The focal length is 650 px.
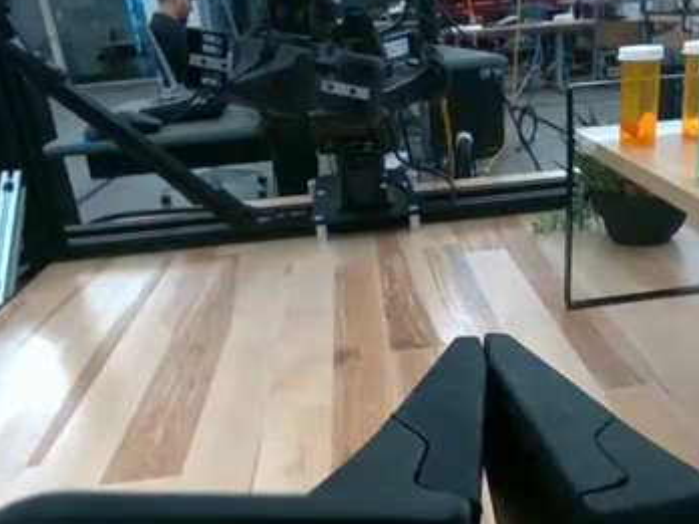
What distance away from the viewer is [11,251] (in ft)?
2.30

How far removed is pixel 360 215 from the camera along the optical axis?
29.45 inches

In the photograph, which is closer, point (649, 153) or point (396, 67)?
point (649, 153)

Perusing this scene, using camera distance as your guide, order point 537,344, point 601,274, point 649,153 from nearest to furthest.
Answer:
point 649,153 < point 537,344 < point 601,274

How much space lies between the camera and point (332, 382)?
463mm

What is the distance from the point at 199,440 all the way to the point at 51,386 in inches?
6.03

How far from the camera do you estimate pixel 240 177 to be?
3.883 ft

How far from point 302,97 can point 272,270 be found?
0.631 feet

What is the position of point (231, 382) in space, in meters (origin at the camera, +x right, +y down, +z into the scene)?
(-0.083, 0.087, 0.480)

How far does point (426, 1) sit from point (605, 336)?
563 millimetres

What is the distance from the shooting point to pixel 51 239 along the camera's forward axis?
0.77m

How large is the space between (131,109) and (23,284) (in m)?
0.53

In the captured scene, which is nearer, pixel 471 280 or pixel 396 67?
pixel 471 280

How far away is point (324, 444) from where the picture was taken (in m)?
0.40

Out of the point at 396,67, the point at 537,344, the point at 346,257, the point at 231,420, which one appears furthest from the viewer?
the point at 396,67

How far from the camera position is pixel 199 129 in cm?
116.3

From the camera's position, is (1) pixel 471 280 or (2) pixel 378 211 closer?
(1) pixel 471 280

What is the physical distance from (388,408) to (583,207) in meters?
0.39

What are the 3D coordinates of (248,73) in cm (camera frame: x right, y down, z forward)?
(-8.1, -15.4, 53.7)

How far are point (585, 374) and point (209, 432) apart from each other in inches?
9.94

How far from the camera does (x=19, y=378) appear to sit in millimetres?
521

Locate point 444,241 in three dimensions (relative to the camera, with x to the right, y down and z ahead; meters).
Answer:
(0.104, -0.022, 0.693)

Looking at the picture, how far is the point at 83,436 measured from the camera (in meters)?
0.44
